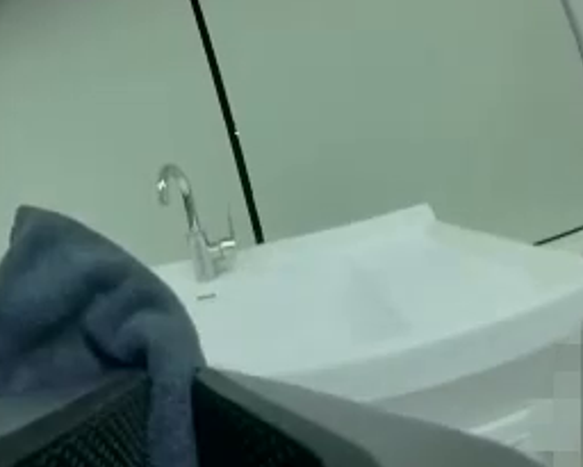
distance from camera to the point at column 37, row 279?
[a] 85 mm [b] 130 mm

[a] 85 mm

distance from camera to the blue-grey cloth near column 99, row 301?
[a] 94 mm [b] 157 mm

[a] 94 mm

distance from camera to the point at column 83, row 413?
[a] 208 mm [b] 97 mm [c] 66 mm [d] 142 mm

[c] 66 mm

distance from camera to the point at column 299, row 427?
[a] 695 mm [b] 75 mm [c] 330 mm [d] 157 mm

[b] 75 mm

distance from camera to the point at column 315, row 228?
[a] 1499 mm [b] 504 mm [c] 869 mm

[a] 1499 mm

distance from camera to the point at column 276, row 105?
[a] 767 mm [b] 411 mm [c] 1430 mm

[c] 1430 mm

